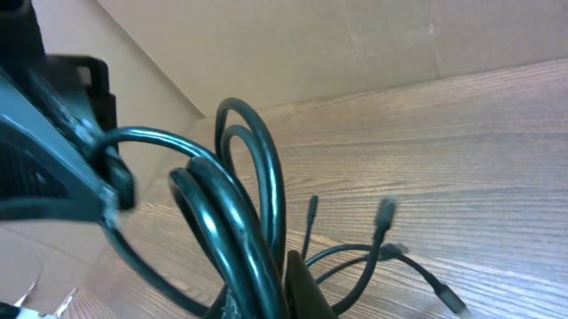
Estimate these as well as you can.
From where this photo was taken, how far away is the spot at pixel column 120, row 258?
roughly 0.82 m
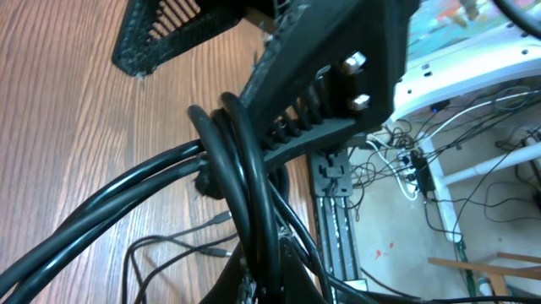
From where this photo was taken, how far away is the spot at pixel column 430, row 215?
roughly 1.49 m
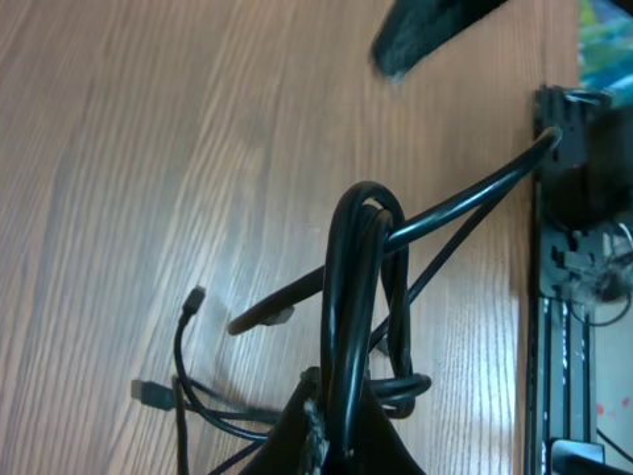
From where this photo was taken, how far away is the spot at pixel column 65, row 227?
roughly 0.42 m
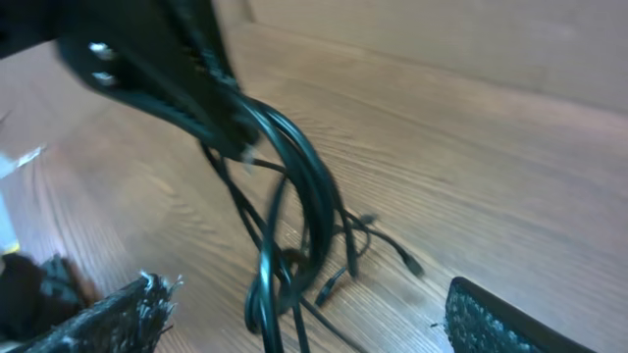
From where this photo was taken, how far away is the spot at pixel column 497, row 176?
roughly 0.47 m
